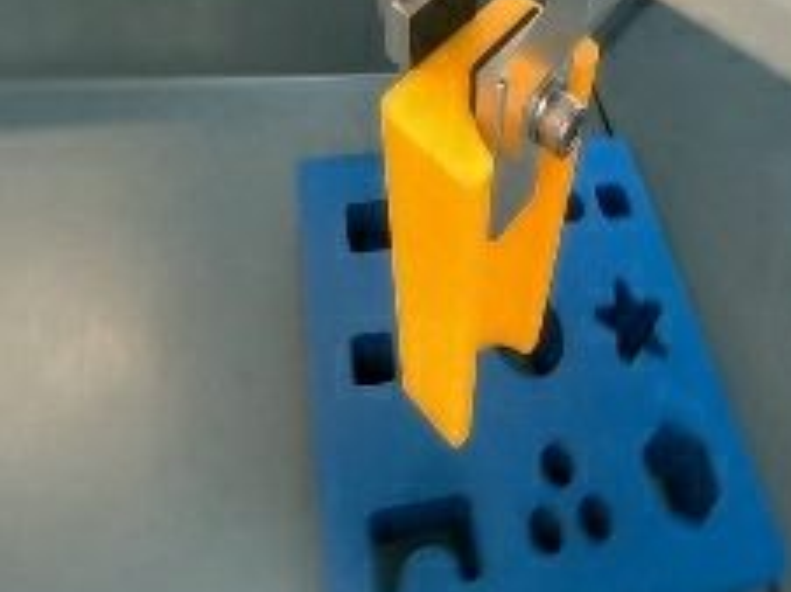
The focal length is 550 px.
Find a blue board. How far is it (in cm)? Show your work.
Position in the image: (603, 481)
Edge pixels: (313, 435), (725, 405)
Apparent span = √((725 - 313)² + (435 - 405)²) = 413 px
Physical span ≈ 22.6 cm
Distance from the camera = focal length · physical span / apparent span = 550 · 22.6 / 413 = 30.1 cm
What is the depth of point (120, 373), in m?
0.320
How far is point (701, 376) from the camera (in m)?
0.312
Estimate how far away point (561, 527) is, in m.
0.267
